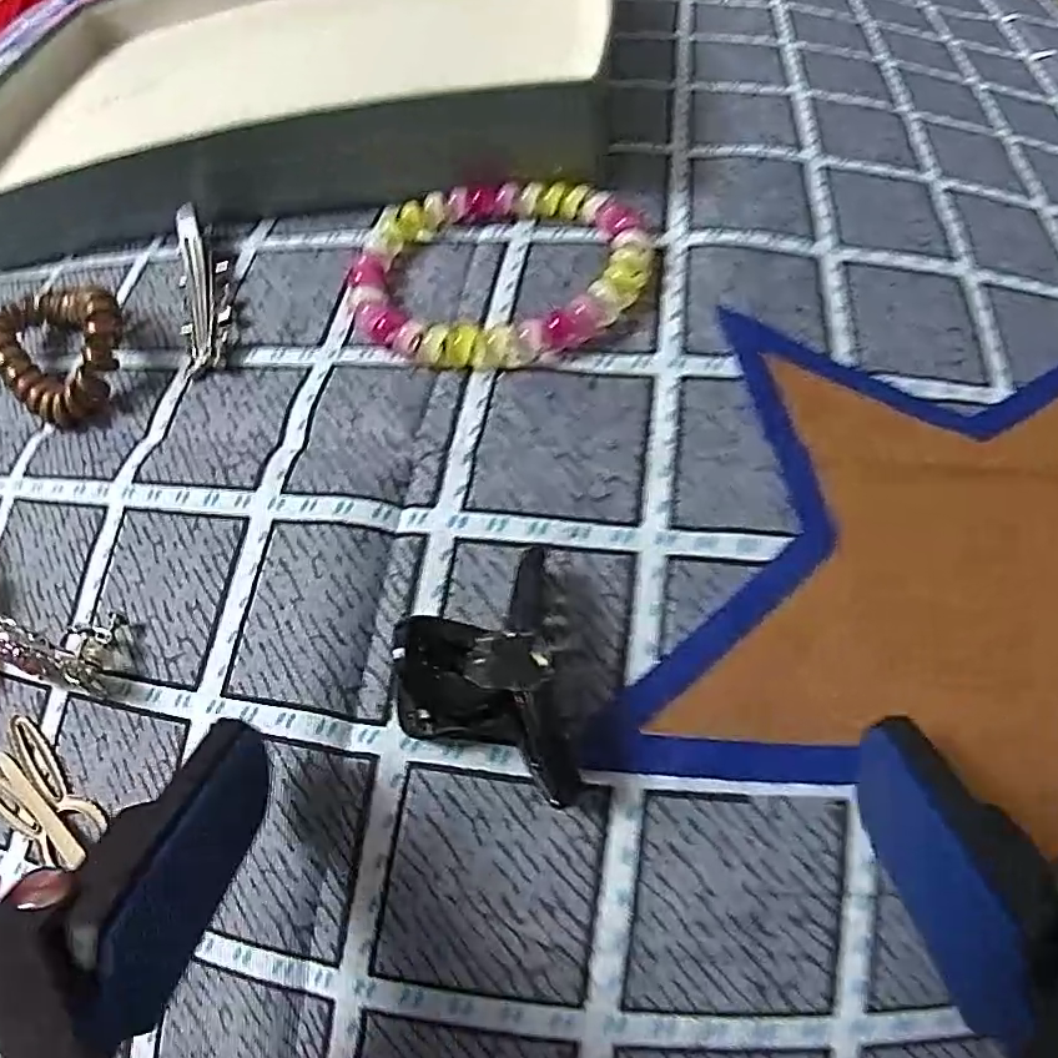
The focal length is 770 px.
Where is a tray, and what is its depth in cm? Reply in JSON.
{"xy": [409, 56], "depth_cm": 24.8}
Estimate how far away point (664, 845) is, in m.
0.12
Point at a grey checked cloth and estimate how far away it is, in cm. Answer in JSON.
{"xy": [653, 1031], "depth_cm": 9.9}
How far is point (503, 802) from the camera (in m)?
0.12
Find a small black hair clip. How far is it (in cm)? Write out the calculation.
Location: (465, 681)
Edge pixels: (396, 699), (555, 675)
Apparent size = √((555 − 396)² + (699 − 675)²) = 161 px
Real size ≈ 2.5 cm
Distance = focal length × real size / apparent size = 770 × 2.5 / 161 = 12.0 cm
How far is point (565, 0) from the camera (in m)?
0.27
